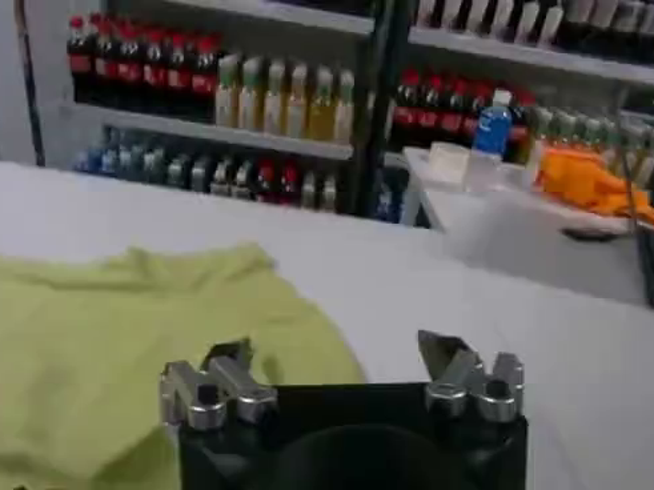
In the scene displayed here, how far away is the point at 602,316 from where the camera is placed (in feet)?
1.746

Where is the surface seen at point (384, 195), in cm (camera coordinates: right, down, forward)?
(18.9, -16.4, 146.3)

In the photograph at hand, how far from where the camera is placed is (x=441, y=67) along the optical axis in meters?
1.470

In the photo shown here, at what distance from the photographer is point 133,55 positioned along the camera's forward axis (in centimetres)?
127.9

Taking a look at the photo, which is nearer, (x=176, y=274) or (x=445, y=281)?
(x=176, y=274)

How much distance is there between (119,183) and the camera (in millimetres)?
671

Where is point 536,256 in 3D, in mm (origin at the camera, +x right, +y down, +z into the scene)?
(320, 17, 672)

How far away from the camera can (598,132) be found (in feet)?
4.470

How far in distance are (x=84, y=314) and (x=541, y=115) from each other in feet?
4.516

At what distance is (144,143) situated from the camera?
1533 millimetres

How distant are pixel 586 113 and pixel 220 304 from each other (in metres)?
1.409

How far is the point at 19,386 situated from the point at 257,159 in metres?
1.318

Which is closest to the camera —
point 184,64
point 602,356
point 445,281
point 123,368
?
point 123,368

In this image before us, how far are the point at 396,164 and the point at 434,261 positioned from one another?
0.780 metres

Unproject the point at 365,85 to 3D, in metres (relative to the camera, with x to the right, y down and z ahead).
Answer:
(0.107, -0.443, 1.236)

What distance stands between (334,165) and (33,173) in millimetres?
1036

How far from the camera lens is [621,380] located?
1.383 feet

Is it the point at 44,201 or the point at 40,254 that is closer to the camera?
the point at 40,254

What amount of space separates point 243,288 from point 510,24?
4.058 ft

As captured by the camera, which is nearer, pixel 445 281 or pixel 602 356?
pixel 602 356

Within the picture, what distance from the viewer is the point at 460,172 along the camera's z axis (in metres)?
1.075

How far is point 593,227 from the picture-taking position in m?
0.848

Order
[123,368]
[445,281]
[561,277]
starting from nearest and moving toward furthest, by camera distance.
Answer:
[123,368] → [445,281] → [561,277]
